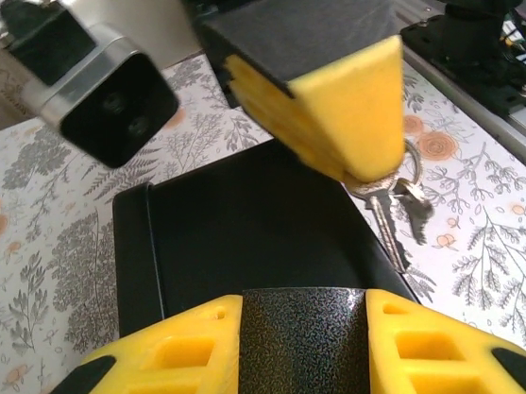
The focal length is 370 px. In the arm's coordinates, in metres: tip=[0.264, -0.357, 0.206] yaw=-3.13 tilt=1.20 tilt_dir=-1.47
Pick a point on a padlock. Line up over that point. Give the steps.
Padlock: pixel (303, 347)
Where the gripper would land: (302, 311)
Offset right in the image ≈ 0.002 m
Offset up in the image ≈ -0.011 m
Image right, in the arm's axes = (cos(yaw), sin(yaw)) = (cos(-3.13), sin(-3.13)) = (-1.000, -0.012)
Image up, in the arm's axes = (-sin(yaw), cos(yaw)) = (0.012, -1.000)
Move = offset right × image right + offset up × image up = 0.002 × (-1.000, -0.012) + (-0.011) × (0.012, -1.000) = (-0.002, 0.011) m
Target = tip + move = (0.264, -0.357) + (-0.002, 0.011) = (0.262, -0.346) m
Distance to move = √((-0.002)² + 0.011²) = 0.011 m
Lined up to begin with (within 0.02 m)? 0.011 < 0.02, so yes
